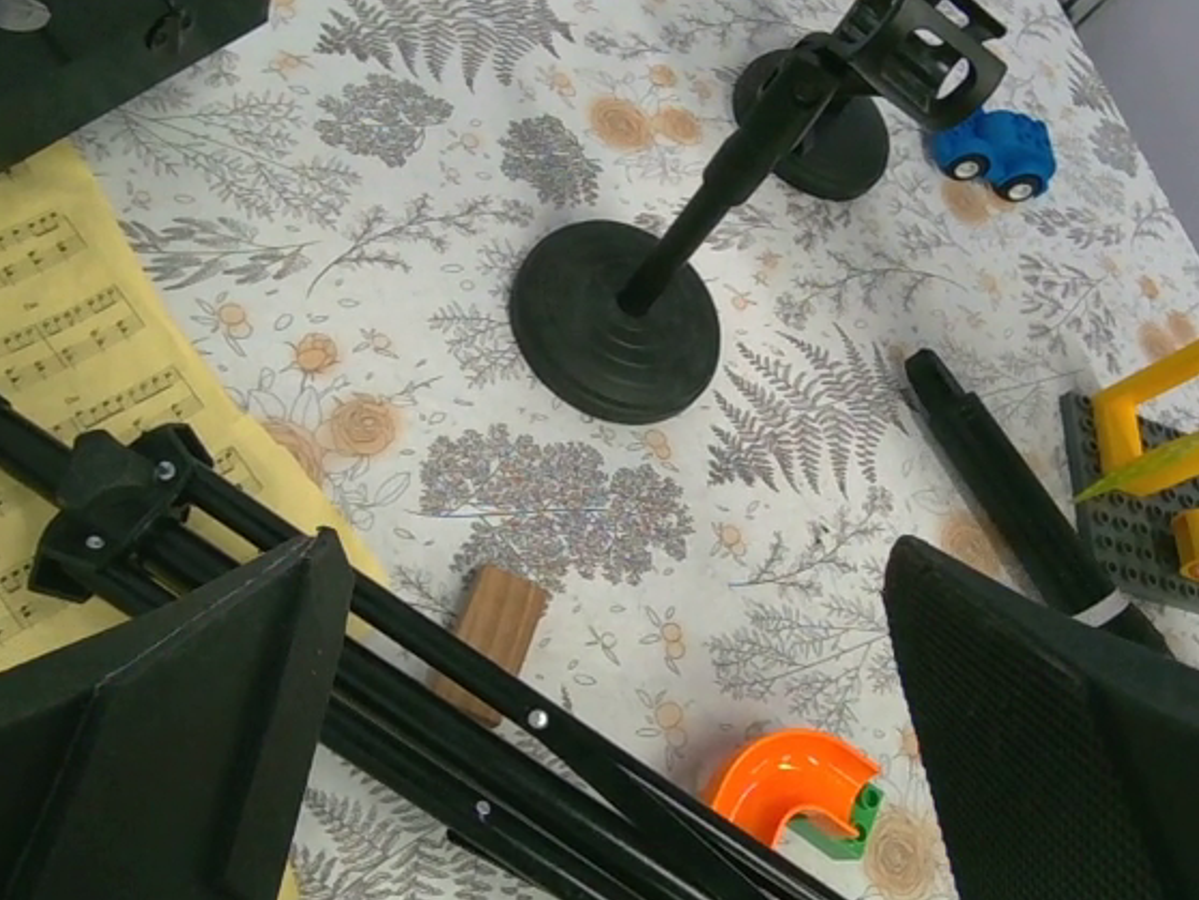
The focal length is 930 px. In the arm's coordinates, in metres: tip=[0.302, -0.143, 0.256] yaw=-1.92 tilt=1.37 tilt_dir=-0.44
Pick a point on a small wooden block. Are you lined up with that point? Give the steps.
Small wooden block: pixel (508, 602)
Going straight down, the gripper lands at: (393, 724)
Offset right in the picture: about 0.049 m
Offset up in the picture: about 0.059 m
Picture right, in the arm's axes = (cos(yaw), sin(yaw)) = (cos(-1.92), sin(-1.92)) = (-0.342, -0.940)
Picture up, in the arm's axes = (-sin(yaw), cos(yaw)) = (0.940, -0.342)
Move = offset right * picture right + offset up * picture up = 0.049 * (-0.342, -0.940) + 0.059 * (0.940, -0.342) = (0.039, -0.066) m
New position = tip + move = (0.302, -0.143) + (0.039, -0.066) = (0.341, -0.209) m
Distance to move = sqrt(0.039^2 + (-0.066)^2) = 0.077 m
Lined up (within 0.02 m)? 0.077 >= 0.02, so no
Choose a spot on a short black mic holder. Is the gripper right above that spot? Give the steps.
Short black mic holder: pixel (615, 321)
Going straight down, the gripper lands at: (393, 724)
Offset right in the picture: about 0.091 m
Offset up in the picture: about 0.202 m
Picture right, in the arm's axes = (cos(yaw), sin(yaw)) = (cos(-1.92), sin(-1.92)) = (-0.342, -0.940)
Picture up, in the arm's axes = (-sin(yaw), cos(yaw)) = (0.940, -0.342)
Move = offset right * picture right + offset up * picture up = 0.091 * (-0.342, -0.940) + 0.202 * (0.940, -0.342) = (0.159, -0.155) m
New position = tip + move = (0.302, -0.143) + (0.159, -0.155) = (0.461, -0.298) m
Distance to move = sqrt(0.159^2 + (-0.155)^2) = 0.222 m
Lined up (within 0.02 m)? 0.222 >= 0.02, so no
